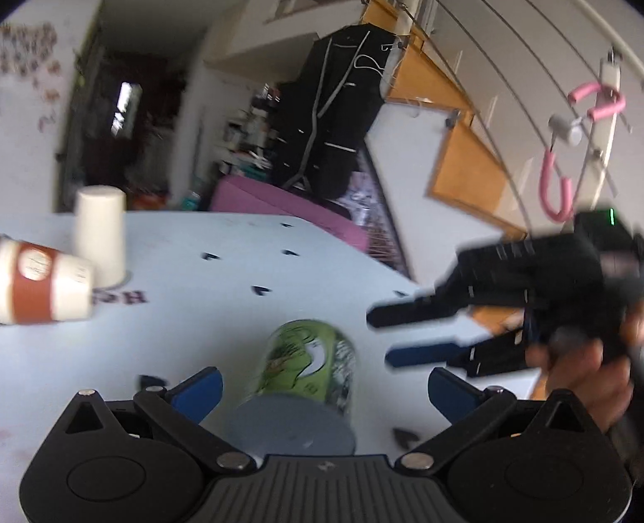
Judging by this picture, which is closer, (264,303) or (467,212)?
(264,303)

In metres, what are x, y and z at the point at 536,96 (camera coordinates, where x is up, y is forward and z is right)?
(0.712, 0.918, 0.864)

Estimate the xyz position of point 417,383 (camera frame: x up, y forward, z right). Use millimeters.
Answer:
(-127, 297, 101)

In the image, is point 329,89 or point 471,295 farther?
point 329,89

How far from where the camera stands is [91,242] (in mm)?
263

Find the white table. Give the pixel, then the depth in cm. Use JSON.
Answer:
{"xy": [226, 277], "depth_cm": 40.4}

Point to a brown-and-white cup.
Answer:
[38,283]

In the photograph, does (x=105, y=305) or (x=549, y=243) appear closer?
(x=549, y=243)

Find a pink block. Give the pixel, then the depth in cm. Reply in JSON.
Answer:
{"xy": [284, 202], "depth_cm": 99.9}

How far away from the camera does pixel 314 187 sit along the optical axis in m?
1.00

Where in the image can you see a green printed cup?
(311, 362)

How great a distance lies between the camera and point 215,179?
1.85 m

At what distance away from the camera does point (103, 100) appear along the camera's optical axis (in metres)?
2.91

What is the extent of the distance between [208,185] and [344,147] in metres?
1.32

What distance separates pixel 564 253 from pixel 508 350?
8.5 cm

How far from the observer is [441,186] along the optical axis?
2.498ft

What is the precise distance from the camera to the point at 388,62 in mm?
811

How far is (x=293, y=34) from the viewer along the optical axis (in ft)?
3.77

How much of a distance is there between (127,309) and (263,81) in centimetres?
238.9

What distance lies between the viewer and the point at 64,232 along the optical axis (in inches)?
14.81

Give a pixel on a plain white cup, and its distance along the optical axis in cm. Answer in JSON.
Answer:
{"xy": [102, 237], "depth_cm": 27.0}

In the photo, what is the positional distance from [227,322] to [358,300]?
0.21m
